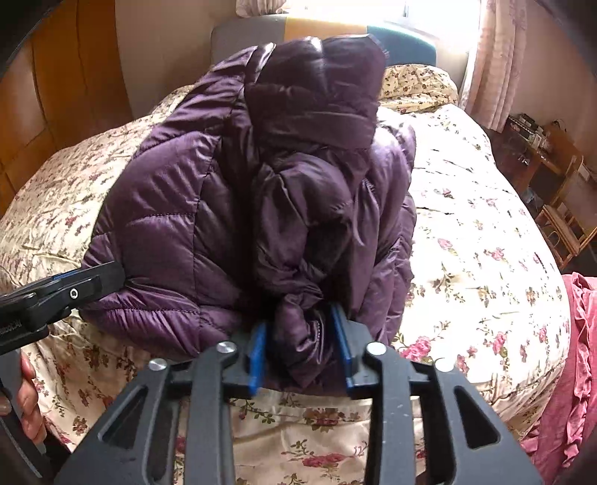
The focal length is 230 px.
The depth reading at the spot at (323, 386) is 11 cm.
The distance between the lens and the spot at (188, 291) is 12 cm.
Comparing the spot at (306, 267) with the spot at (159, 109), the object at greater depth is the spot at (159, 109).
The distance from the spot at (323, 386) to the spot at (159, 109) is 100 cm.
